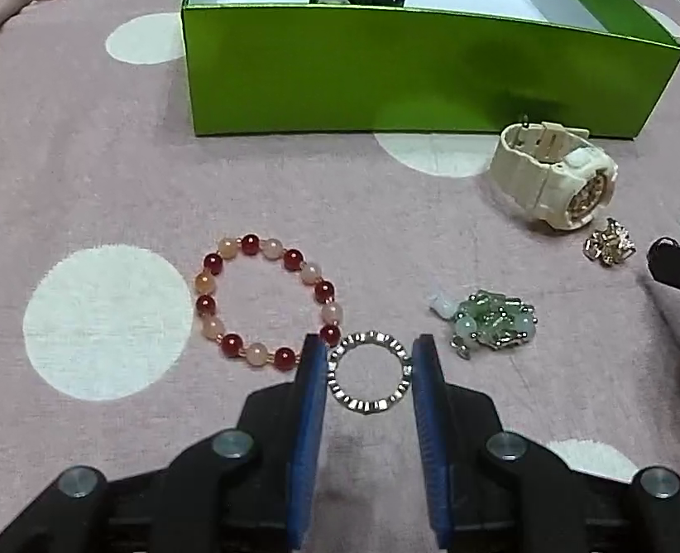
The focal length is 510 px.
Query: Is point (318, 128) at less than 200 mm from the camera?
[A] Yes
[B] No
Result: B
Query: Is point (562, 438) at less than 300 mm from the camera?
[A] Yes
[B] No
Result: A
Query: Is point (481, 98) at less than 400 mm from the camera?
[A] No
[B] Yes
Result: B
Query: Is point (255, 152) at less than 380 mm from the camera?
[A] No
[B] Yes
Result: B
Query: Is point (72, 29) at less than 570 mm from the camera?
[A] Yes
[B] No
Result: A
